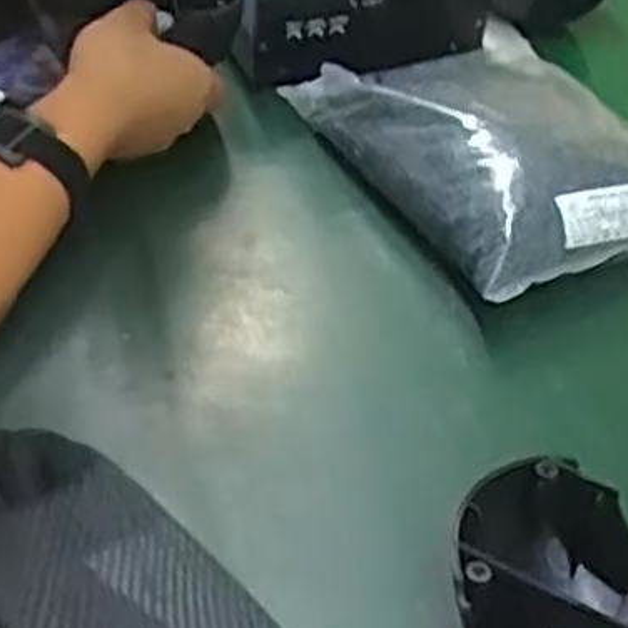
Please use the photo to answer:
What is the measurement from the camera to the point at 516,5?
0.840 metres

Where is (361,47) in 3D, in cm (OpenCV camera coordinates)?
(3.4, -19.0, 78.1)

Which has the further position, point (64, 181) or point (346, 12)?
point (346, 12)

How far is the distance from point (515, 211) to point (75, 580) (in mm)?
342

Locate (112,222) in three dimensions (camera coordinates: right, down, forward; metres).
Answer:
(-0.113, -0.051, 0.609)

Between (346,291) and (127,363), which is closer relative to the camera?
(127,363)

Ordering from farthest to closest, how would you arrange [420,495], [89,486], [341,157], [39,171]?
1. [341,157]
2. [39,171]
3. [420,495]
4. [89,486]

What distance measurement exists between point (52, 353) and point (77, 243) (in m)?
0.075

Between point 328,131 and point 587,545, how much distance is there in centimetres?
35.7

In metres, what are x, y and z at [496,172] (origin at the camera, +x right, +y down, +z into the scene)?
(0.104, -0.080, 0.622)

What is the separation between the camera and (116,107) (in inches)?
23.38

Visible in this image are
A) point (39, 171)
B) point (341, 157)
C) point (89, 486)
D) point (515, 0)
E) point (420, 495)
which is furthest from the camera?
point (515, 0)

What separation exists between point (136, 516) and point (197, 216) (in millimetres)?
300

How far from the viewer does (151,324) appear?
0.569 meters

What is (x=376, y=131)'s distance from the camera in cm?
67.5

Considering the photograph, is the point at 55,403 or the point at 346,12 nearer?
the point at 55,403

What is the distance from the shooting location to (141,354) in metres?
0.550

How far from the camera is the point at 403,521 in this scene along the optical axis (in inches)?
19.52

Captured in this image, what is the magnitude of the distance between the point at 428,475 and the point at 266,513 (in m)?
0.087

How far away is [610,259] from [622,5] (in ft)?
2.305

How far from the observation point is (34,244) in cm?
56.2

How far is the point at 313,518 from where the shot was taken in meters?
0.489

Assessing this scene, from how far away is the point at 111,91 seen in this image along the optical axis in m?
0.602
